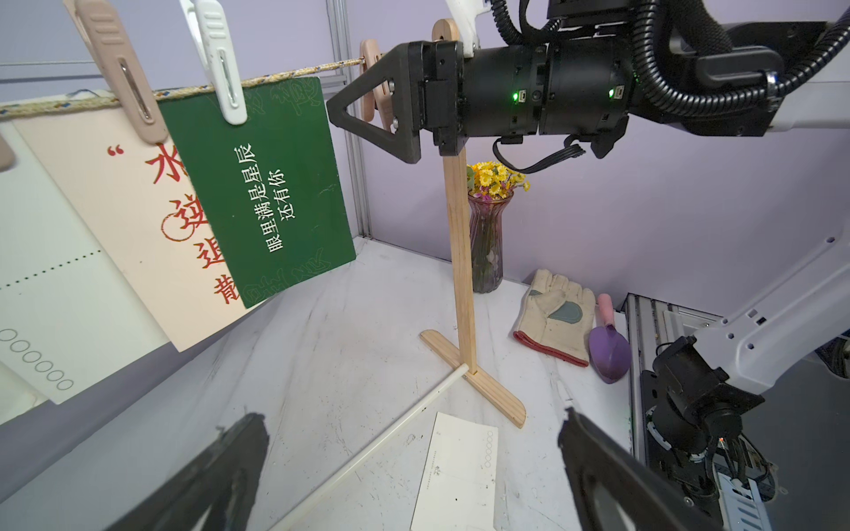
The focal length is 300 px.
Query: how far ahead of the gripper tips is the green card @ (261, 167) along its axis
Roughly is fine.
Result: roughly 0.15 m
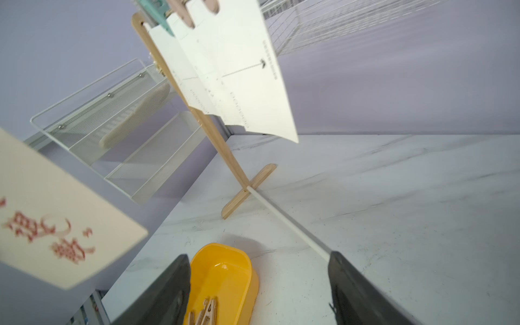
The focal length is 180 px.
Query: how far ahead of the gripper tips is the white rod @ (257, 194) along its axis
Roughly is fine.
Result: roughly 0.37 m
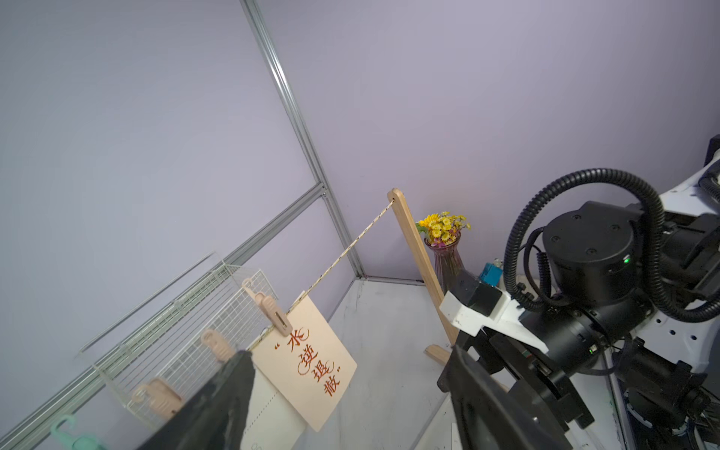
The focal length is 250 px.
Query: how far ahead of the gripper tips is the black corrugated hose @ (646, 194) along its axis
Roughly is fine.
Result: roughly 0.11 m
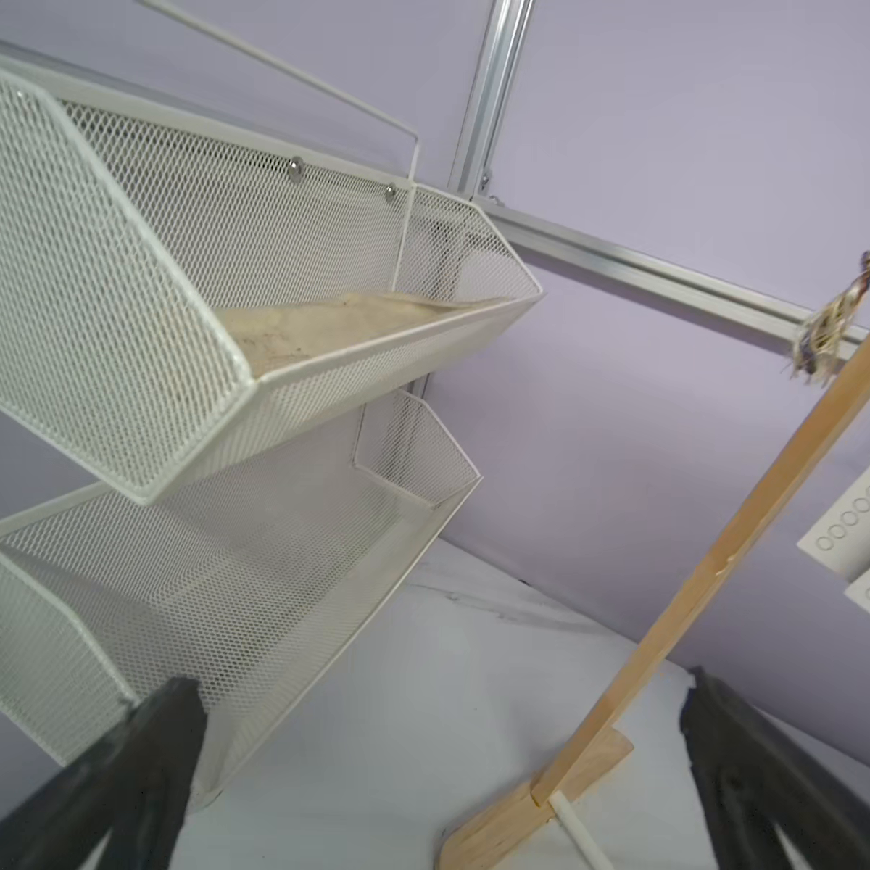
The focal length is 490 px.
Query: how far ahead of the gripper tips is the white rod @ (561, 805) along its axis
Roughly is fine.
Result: roughly 0.16 m
